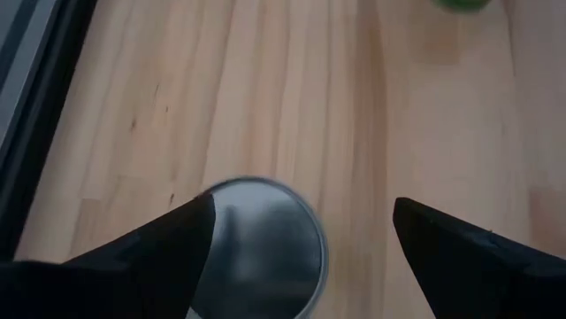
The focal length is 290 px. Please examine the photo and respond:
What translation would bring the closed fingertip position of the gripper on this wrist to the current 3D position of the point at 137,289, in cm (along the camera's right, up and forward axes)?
(-4.1, -0.7, -5.1)

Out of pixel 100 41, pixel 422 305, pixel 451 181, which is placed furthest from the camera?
pixel 100 41

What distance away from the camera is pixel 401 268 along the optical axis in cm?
20.8

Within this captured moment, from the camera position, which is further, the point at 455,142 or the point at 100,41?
the point at 100,41

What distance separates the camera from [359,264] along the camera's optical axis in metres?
0.209

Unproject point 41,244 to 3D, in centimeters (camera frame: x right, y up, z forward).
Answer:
(-18.3, -6.1, 21.3)

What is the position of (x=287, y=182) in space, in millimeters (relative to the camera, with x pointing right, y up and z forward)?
(2, -15, 224)

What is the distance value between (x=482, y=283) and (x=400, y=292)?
154 millimetres

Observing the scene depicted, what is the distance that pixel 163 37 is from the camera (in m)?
0.259

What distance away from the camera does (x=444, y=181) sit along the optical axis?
0.734 feet

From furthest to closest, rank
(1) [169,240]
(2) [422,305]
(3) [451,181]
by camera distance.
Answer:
(3) [451,181]
(2) [422,305]
(1) [169,240]

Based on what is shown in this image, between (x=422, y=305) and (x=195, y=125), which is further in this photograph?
(x=195, y=125)

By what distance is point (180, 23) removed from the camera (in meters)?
0.262

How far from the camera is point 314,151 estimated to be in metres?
0.230

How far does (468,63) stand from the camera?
0.822 feet

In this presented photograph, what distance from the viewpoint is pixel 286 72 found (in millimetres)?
249

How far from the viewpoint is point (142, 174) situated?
22.7 centimetres

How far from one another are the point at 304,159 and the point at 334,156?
0.079ft

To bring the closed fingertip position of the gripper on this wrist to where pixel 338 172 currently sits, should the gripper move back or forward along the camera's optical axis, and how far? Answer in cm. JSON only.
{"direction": "forward", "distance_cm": 11.7}

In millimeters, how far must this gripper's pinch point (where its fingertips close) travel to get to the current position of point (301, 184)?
114

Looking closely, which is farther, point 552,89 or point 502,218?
point 552,89

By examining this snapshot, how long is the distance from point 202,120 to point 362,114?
0.435ft

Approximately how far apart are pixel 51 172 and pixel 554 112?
416 millimetres

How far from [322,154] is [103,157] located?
0.177 metres

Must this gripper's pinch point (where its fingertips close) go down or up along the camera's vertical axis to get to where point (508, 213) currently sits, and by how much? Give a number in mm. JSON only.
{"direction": "down", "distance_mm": 20}

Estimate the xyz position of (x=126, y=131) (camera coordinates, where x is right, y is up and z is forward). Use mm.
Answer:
(-132, 25, 236)
